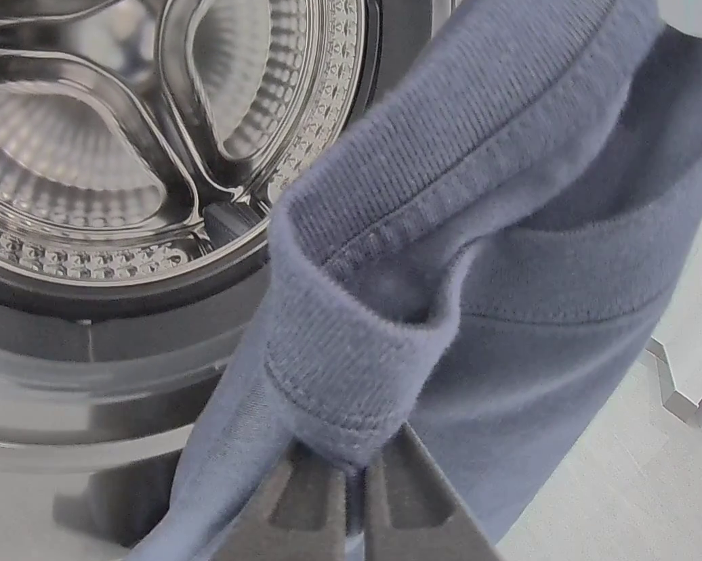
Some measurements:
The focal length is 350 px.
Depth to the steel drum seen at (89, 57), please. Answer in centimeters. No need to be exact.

It's about 25 cm away.

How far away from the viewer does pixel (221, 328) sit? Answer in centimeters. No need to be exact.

20 cm from the camera.

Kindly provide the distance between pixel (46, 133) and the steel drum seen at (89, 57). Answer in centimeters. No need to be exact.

Around 10 cm, point to point.

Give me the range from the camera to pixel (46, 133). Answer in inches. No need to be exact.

The camera is 11 in from pixel (46, 133).

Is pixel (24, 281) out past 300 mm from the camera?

no

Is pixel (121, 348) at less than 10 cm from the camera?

no

